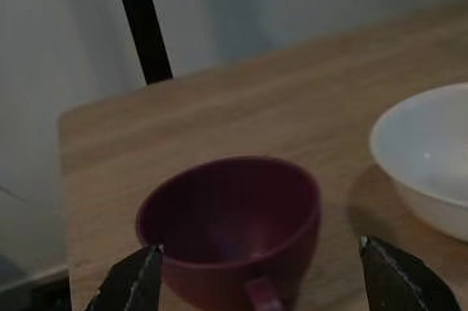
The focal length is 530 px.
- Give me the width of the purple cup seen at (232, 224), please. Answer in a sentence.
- Side to side, the width of the purple cup seen at (232, 224) is about 0.096 m.
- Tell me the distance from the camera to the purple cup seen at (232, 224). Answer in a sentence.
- From where the picture was taken, the purple cup seen at (232, 224) is about 0.306 m away.
